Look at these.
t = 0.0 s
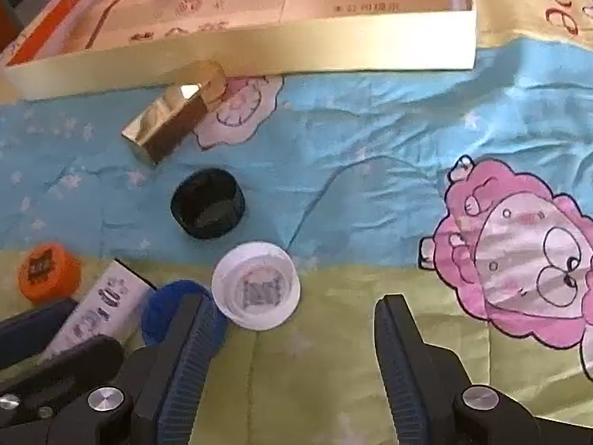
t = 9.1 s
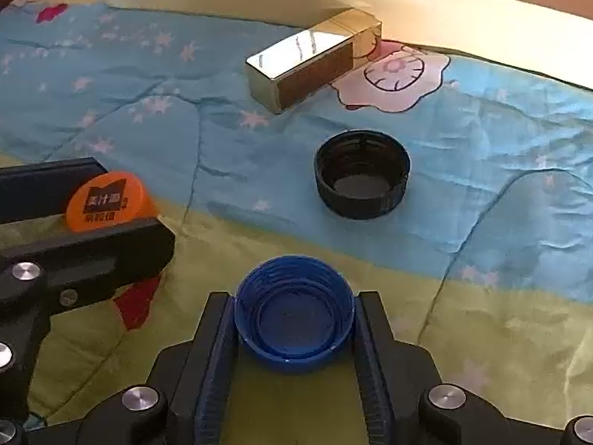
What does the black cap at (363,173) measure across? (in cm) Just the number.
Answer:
3.0
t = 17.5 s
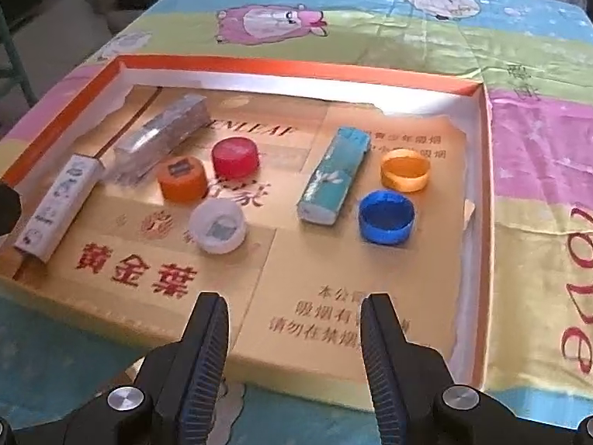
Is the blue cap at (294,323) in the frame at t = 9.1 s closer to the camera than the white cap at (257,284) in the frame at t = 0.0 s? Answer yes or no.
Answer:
yes
